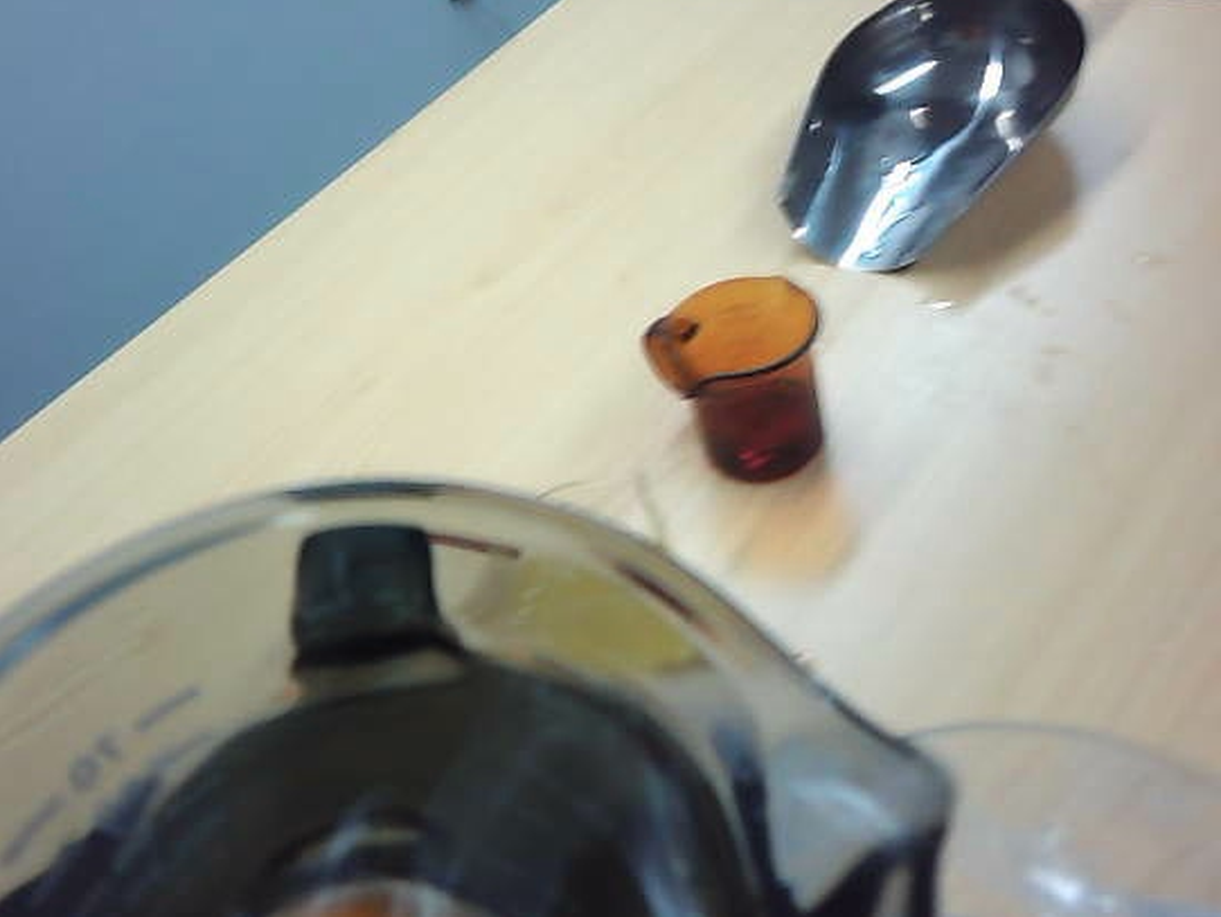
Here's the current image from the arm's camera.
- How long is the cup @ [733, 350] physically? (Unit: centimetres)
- About 7.7 cm
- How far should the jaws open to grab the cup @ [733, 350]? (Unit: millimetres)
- About 51 mm
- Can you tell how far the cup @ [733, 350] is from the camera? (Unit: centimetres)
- About 41.3 cm
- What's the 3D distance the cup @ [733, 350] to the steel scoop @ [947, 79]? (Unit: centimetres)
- About 22.2 cm
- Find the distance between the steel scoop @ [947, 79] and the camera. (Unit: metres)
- About 0.521 m
